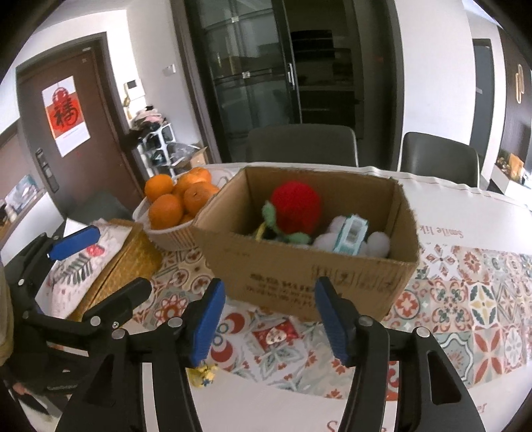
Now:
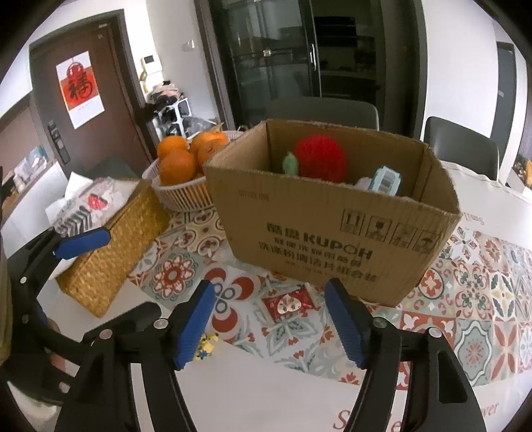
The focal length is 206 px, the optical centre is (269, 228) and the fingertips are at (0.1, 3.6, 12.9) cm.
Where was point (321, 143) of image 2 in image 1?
[296, 190]
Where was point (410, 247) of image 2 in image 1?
[374, 289]
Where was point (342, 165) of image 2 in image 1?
[316, 209]
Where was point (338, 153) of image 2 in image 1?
[312, 198]
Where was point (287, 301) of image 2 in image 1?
[274, 333]
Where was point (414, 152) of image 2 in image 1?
[384, 190]
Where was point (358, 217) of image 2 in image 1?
[325, 270]
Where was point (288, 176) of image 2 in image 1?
[264, 241]
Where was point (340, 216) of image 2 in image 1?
[310, 270]
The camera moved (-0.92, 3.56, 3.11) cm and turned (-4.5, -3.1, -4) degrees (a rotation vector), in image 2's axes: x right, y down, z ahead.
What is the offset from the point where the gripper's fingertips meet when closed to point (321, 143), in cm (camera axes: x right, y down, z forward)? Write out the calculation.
Same point in image 1: (296, 190)
Lens distortion: too large to triangulate
Estimated depth: about 22.5 cm
Right of the camera: about 6.3 cm
Down from the camera: about -10.2 cm
From the fingertips = (right, down, depth) - fingertips = (6.3, -10.2, 22.5) - (0.1, 3.6, 12.9) = (6.2, -13.8, 9.6) cm
Would closing now pinch that exact spot? no
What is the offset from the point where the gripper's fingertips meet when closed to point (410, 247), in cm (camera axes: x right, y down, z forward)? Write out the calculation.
Same point in image 1: (374, 289)
Lens distortion: too large to triangulate
Estimated depth: about 13.4 cm
Right of the camera: about 11.2 cm
Down from the camera: about 1.5 cm
From the fingertips = (right, down, depth) - fingertips = (11.2, 1.5, 13.4) - (0.1, 3.6, 12.9) = (11.1, -2.1, 0.5) cm
Would closing now pinch that exact spot? no
